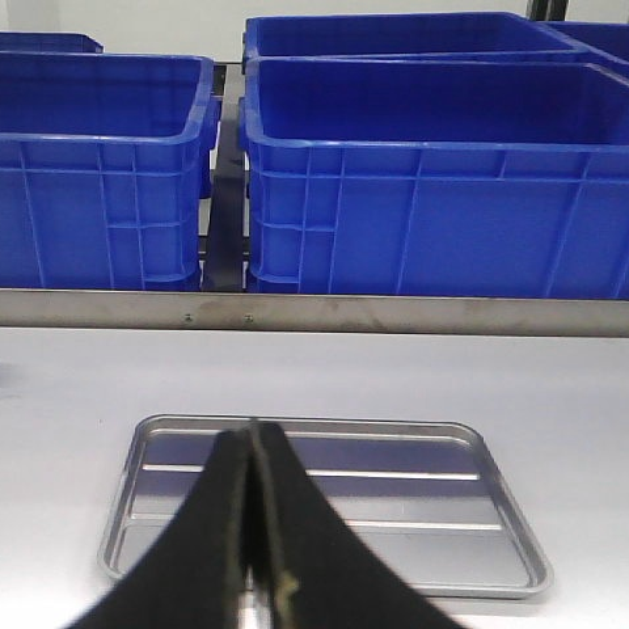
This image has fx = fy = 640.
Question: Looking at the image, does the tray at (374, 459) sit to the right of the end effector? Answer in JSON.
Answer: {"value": true}

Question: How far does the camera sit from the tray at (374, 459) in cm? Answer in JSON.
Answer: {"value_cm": 41.8}

